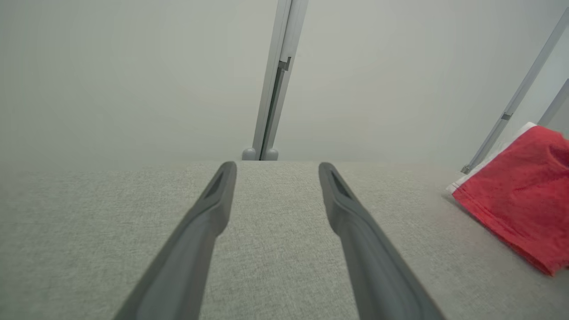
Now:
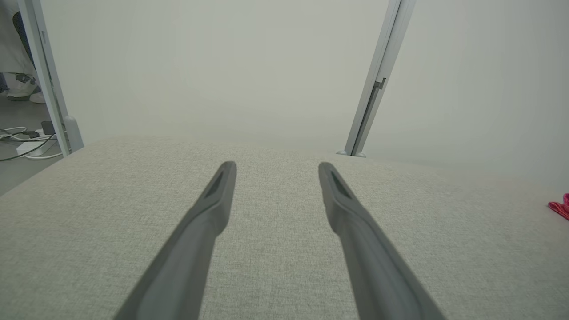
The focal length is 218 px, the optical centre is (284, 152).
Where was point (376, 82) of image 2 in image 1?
[280, 62]
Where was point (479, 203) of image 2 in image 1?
[411, 215]
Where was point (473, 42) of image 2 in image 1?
[379, 19]
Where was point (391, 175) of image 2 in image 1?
[300, 191]
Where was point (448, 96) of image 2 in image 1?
[357, 81]
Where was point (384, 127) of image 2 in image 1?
[294, 118]
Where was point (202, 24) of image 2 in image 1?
out of view
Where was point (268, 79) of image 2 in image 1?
[126, 54]
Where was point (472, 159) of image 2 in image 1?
[381, 145]
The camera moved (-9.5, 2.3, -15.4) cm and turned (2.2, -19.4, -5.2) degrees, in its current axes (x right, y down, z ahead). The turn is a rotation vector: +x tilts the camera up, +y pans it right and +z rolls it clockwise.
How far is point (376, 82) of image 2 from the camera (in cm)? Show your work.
In image 1: (280, 62)
Lens distortion: small
Corrected for the turn = (280, 62) rotated by (-2.2, 19.4, 5.2) degrees = (364, 70)
Disparity in x = 364 - 376 = -12 px
Pixels from centre = 364 - 284 = 80 px
Depth = (focal length * move right - pixels from centre * move ahead) / disparity = (218 * (-9.5) - 80 * (-15.4)) / (-12) = (-2071 - (-1232)) / (-12) = -839 / (-12) = 69.9 cm
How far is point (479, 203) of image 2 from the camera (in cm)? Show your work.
In image 1: (411, 215)
Lens distortion: too large to triangulate
Estimated depth ≈ 36.0 cm
